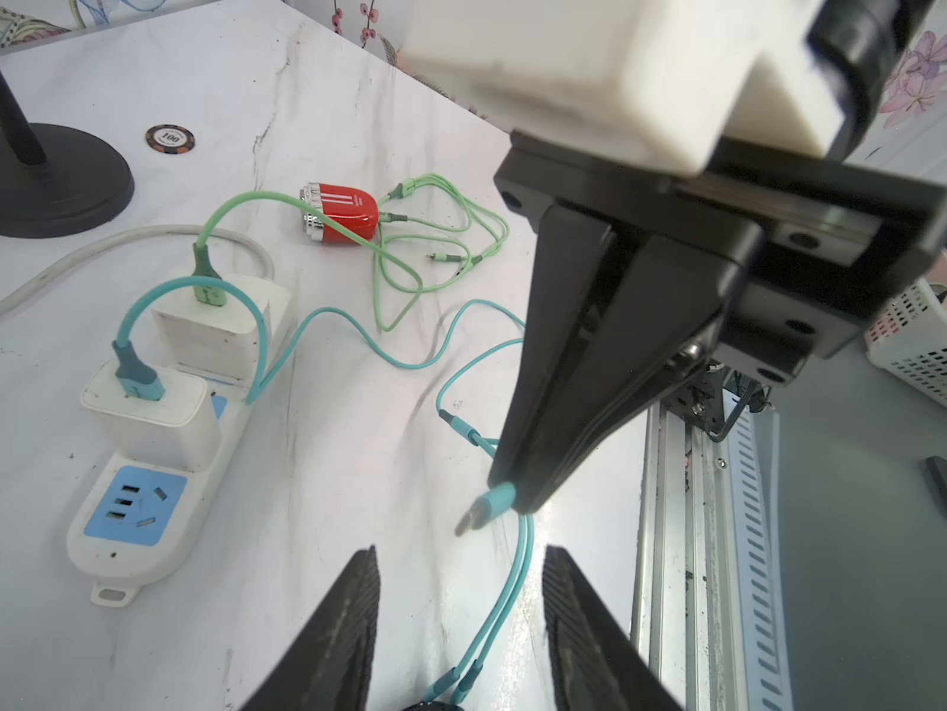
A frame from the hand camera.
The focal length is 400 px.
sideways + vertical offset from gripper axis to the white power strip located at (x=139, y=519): left 16.8 cm / down 8.0 cm
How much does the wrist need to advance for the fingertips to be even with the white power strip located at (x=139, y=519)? ~8.4 cm
